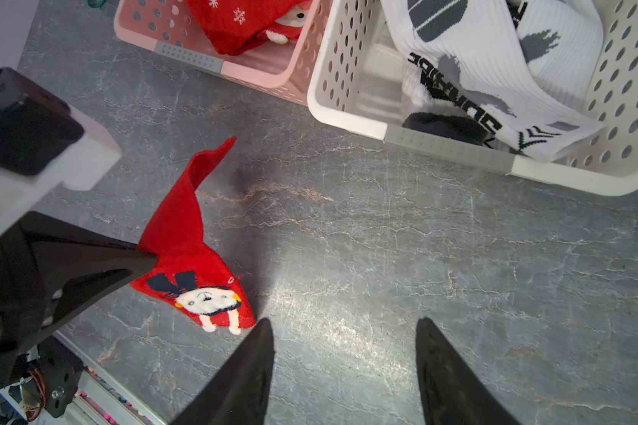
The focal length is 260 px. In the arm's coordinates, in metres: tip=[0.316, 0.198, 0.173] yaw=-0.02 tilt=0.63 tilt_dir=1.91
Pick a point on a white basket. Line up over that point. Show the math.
White basket: at (343, 118)
Spot straight below the gripper: (385, 264)
Offset right in the picture: about -0.021 m
Offset up in the picture: about 0.108 m
Picture right, in the arm's axes = (cos(yaw), sin(yaw)) = (cos(-0.02), sin(-0.02)) = (1.000, -0.020)
Picture up, in the arm's axes = (-sin(yaw), cos(yaw)) = (0.020, 1.000)
Move = offset right * picture right + offset up * picture up = -0.021 * (1.000, -0.020) + 0.108 * (0.020, 1.000) = (-0.019, 0.108) m
Target = tip + move = (0.316, 0.198) + (-0.019, 0.108) = (0.297, 0.306) m
Distance to move = sqrt((-0.019)^2 + 0.108^2) = 0.110 m
Lined up to begin with (within 0.02 m)? 0.110 >= 0.02, so no
